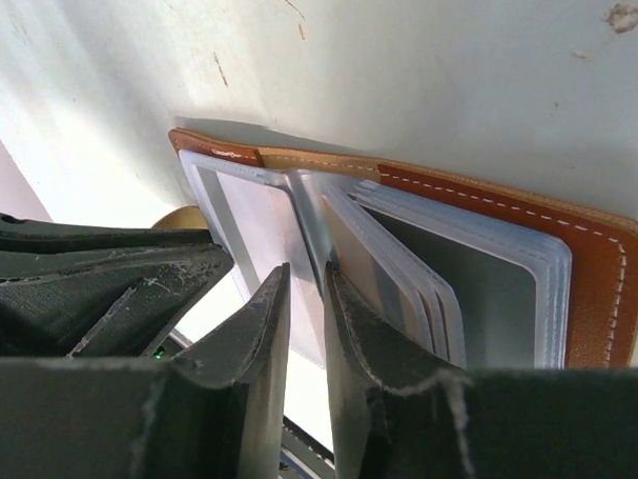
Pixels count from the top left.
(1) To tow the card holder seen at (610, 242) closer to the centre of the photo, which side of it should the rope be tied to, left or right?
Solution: left
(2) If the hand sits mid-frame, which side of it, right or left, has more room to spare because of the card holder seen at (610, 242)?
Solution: left
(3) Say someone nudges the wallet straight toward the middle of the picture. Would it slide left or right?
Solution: left
